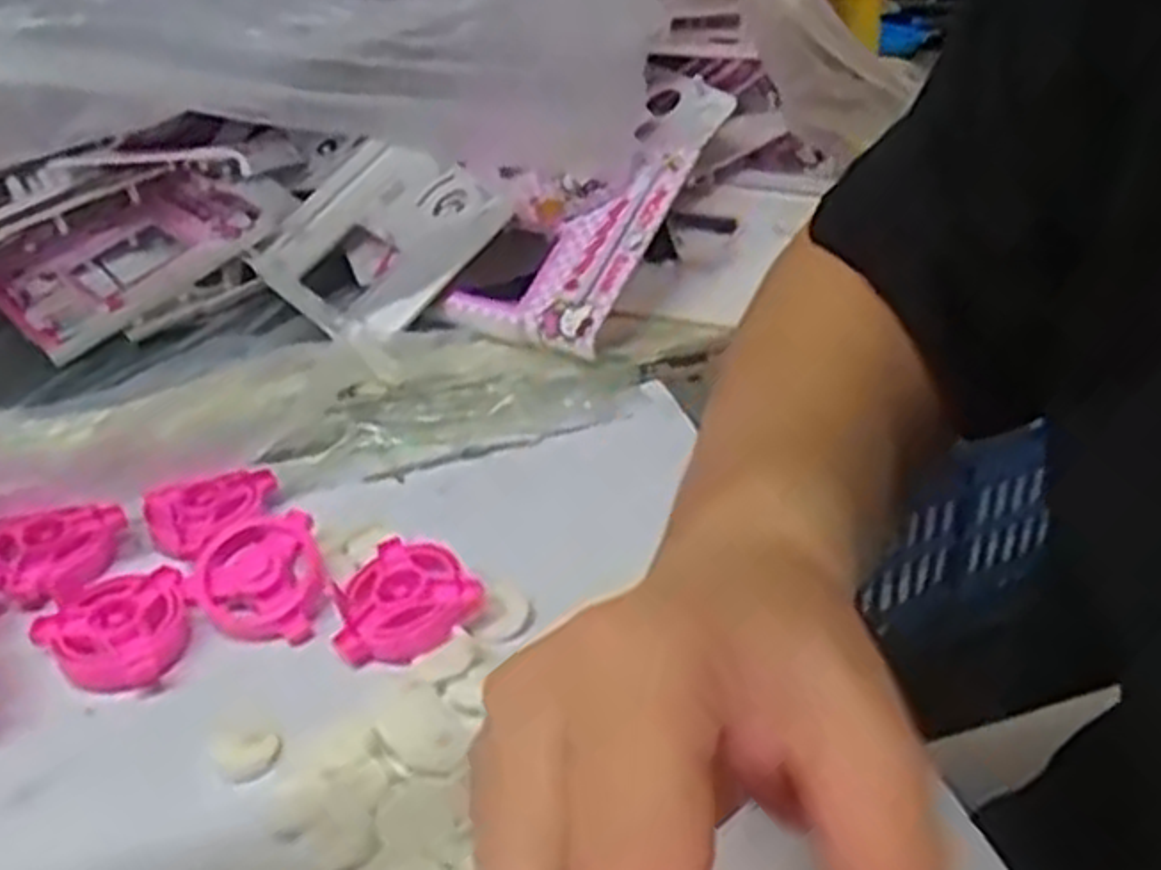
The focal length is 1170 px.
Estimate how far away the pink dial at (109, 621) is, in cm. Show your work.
Edge pixels: (29, 630), (190, 630)
Real size ≈ 5.9 cm
Size in pixels = 190 - 29 = 161 px
Depth = focal length * real size / size in pixels = 1170 * 5.9 / 161 = 42.9 cm
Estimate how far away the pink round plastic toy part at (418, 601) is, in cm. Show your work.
Edge pixels: (335, 599), (484, 599)
Real size ≈ 5.5 cm
Size in pixels = 484 - 335 = 149 px
Depth = focal length * real size / size in pixels = 1170 * 5.5 / 149 = 43.2 cm
